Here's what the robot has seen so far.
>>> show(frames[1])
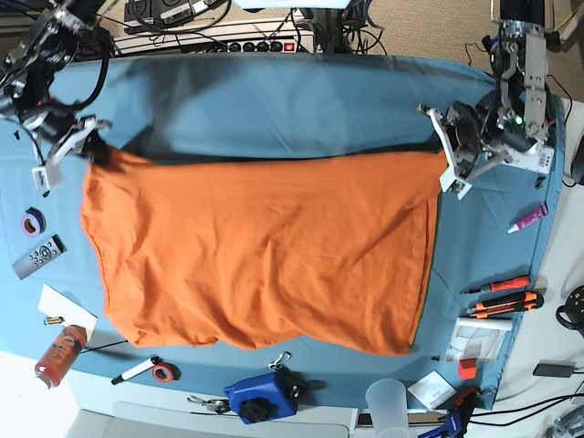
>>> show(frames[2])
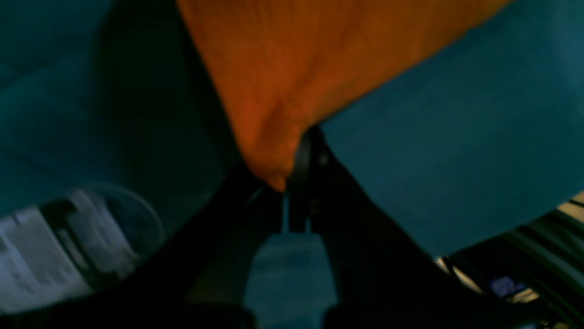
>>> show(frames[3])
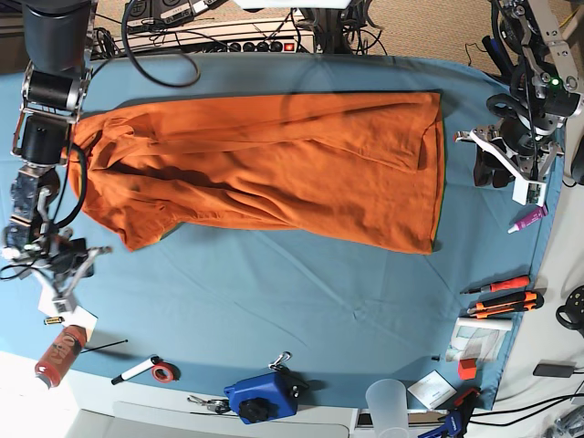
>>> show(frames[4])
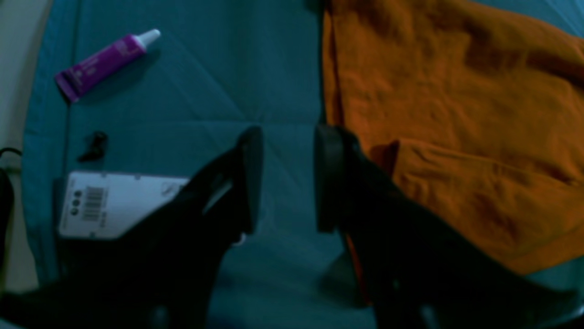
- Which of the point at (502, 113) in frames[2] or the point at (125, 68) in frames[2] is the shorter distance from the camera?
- The point at (125, 68) in frames[2] is nearer.
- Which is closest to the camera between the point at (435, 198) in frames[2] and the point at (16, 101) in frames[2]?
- The point at (16, 101) in frames[2] is in front.
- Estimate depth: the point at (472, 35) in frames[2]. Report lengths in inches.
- That's 4.2 inches.
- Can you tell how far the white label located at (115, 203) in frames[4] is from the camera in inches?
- The white label located at (115, 203) in frames[4] sits about 6.8 inches away.
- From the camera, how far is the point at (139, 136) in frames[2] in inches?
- It's 4.1 inches away.
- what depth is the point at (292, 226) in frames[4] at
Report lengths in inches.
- About 7.8 inches from the camera.
